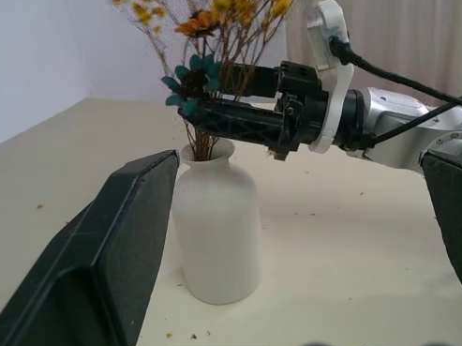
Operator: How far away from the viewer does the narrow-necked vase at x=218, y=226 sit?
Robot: 11.5 in
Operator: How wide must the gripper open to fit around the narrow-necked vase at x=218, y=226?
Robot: 2.8 in
